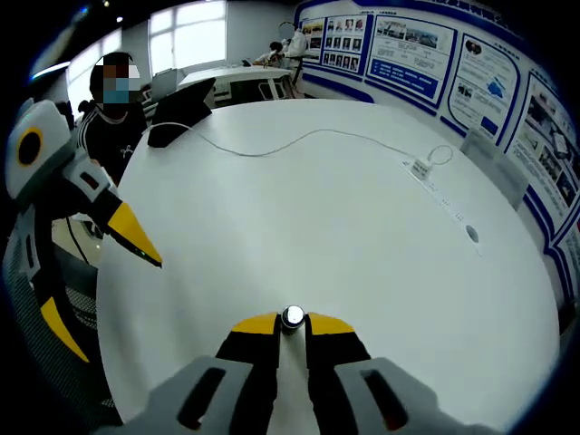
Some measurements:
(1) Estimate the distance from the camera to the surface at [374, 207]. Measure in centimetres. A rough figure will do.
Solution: 26
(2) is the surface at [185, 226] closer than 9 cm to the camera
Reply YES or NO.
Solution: NO.
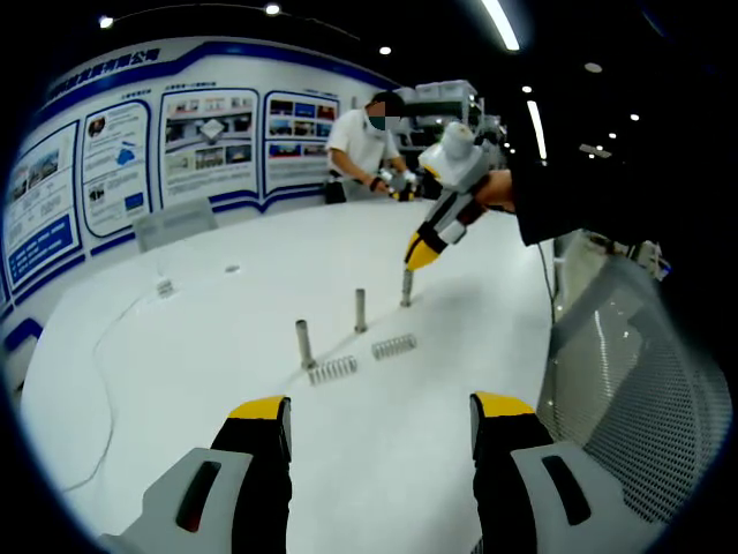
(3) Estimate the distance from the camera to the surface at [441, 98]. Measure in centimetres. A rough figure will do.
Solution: 199
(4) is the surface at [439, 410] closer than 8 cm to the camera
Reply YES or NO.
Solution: NO.
